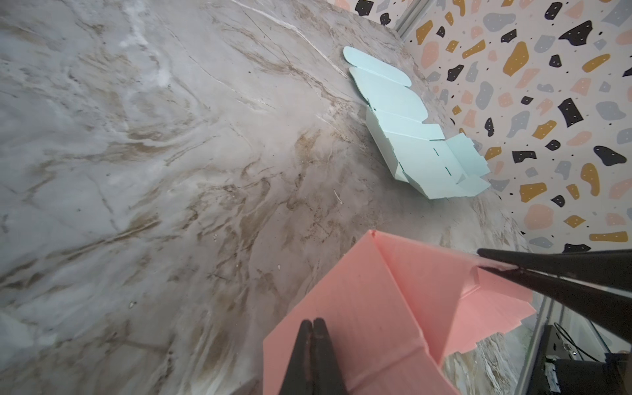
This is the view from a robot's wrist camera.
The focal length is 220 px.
**Question:** How far should you strafe to line up with the pink box blank at (391, 306)? Use m. Positive means right.
**Answer:** 0.029

**Question:** Need depth of the pink box blank at (391, 306) from the camera. Use m.
**Answer:** 0.078

